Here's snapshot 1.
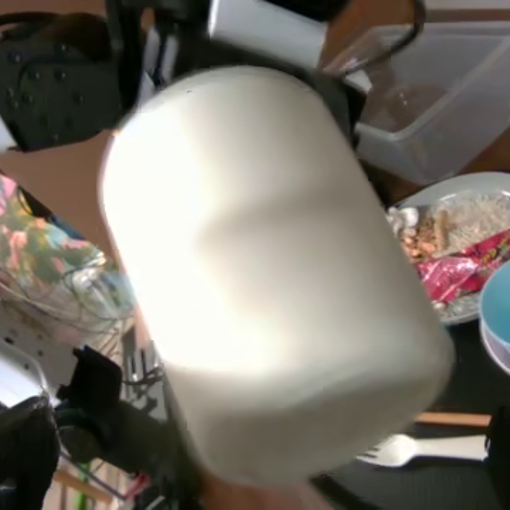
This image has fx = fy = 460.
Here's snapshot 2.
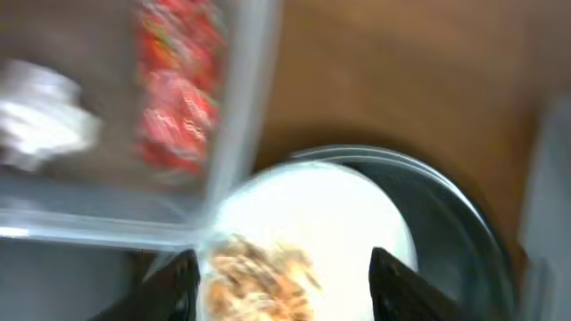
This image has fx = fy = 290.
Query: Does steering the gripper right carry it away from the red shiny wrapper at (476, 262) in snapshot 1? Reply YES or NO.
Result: NO
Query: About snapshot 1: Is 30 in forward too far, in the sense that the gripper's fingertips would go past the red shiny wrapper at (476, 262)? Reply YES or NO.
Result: YES
